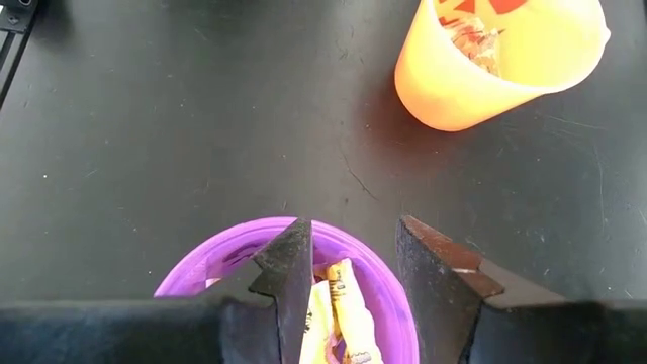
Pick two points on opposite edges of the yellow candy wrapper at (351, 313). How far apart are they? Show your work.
True size ≈ 1.9 cm
Endpoints: (337, 317), (367, 310)
Size in the image = √((367 − 337)² + (317 − 310)²) = 31 px
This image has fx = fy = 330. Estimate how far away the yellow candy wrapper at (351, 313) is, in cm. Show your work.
Distance from the camera = focal length × true size / size in the image = 330 × 1.9 / 31 = 20.2 cm
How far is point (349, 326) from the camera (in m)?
0.197
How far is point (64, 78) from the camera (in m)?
0.296
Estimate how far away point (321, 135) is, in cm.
31.9
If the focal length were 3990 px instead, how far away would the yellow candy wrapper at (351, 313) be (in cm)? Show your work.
Distance from the camera = focal length × true size / size in the image = 3990 × 1.9 / 31 = 244.5 cm
